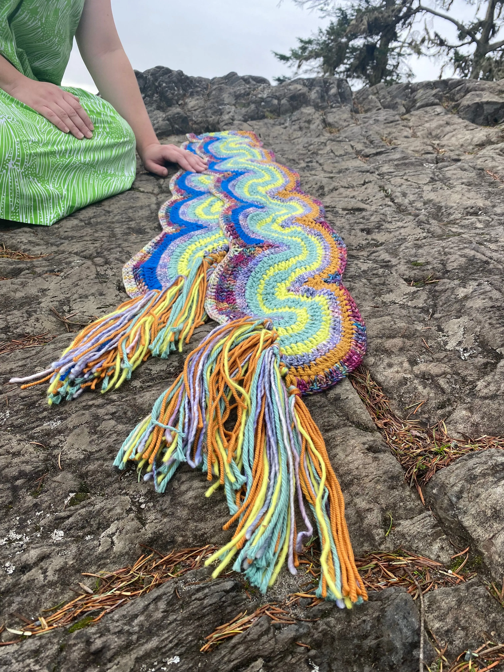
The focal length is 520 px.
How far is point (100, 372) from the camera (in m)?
0.573
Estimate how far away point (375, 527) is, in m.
0.459
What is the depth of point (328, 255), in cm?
79.3
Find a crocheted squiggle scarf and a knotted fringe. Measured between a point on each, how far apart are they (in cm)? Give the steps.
Crocheted squiggle scarf: pixel (241, 359), depth: about 55.9 cm
Knotted fringe: pixel (250, 457), depth: about 48.3 cm
Gap in the image plane: about 8.8 cm
Depth gap = 55.9 - 48.3 = 7.6 cm
Distance = sqrt(gap in the image plane^2 + depth gap^2) = sqrt(8.8^2 + 7.6^2) = 11.6 cm
